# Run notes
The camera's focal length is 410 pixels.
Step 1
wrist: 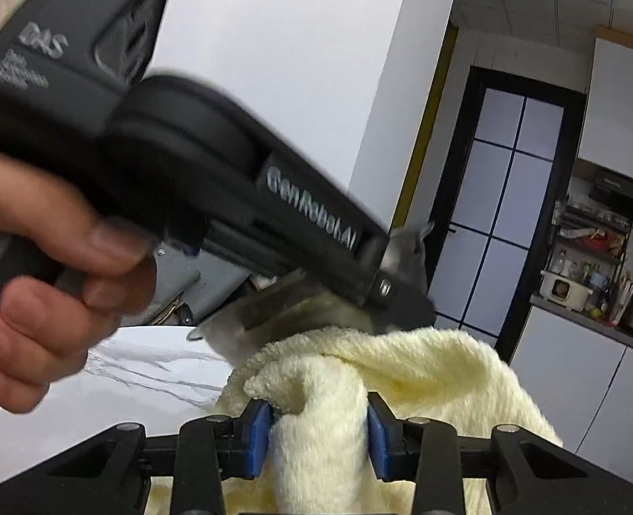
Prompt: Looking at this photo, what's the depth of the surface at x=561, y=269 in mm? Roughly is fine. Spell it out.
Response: One thousand eight hundred thirty millimetres.

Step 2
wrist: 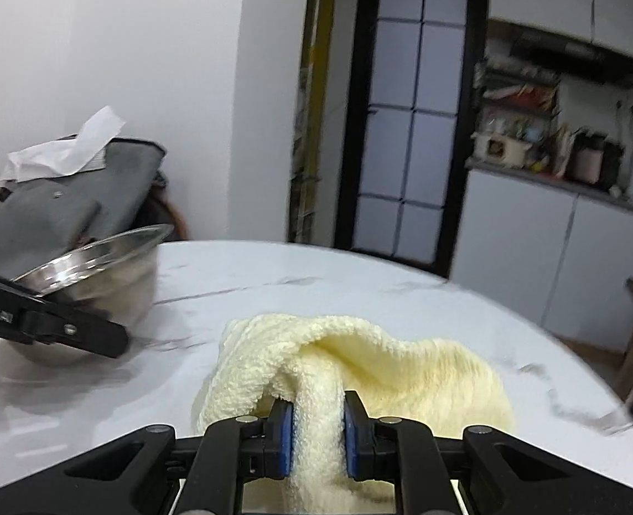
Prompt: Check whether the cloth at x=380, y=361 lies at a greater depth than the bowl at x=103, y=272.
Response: No.

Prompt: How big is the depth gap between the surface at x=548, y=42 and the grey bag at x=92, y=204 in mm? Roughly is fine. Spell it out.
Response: Nine hundred thirteen millimetres.

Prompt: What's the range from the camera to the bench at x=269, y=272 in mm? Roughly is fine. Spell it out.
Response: Four hundred thirteen millimetres.

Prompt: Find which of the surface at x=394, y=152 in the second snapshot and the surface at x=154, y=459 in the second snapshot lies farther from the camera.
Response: The surface at x=394, y=152 in the second snapshot.

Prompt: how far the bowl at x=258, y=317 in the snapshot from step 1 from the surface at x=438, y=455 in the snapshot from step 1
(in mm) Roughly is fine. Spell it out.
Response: One hundred two millimetres.

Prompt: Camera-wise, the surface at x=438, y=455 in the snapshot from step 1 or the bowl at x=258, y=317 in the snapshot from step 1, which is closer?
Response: The surface at x=438, y=455 in the snapshot from step 1.

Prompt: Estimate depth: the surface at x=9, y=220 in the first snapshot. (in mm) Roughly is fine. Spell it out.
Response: Eighty-six millimetres.

